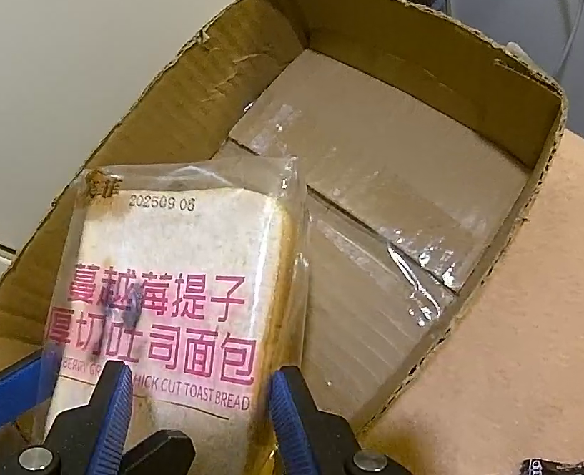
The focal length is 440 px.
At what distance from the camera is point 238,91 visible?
24.3 cm

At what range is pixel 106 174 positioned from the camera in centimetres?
14.3

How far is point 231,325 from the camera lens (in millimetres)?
117

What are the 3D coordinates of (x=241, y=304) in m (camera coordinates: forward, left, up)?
(0.118, 0.013, -0.018)

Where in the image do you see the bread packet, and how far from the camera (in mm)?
(187, 257), 126 mm

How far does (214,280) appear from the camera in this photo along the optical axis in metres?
0.121

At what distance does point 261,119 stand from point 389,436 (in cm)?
18.0

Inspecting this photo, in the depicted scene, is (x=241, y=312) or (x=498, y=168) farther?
(x=498, y=168)

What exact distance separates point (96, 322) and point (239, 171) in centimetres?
6.6

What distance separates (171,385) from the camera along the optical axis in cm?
11.8

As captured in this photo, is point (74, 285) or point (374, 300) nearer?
point (74, 285)

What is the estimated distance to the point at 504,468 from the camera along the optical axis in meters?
0.158

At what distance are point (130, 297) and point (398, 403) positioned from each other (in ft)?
0.408

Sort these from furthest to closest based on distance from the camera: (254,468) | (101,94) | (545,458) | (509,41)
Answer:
(509,41) → (101,94) → (545,458) → (254,468)

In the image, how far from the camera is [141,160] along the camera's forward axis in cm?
22.2

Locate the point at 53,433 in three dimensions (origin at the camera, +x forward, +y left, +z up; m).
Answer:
(0.075, 0.048, -0.041)

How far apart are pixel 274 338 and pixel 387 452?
0.328 ft

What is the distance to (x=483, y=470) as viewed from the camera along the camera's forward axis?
0.161m
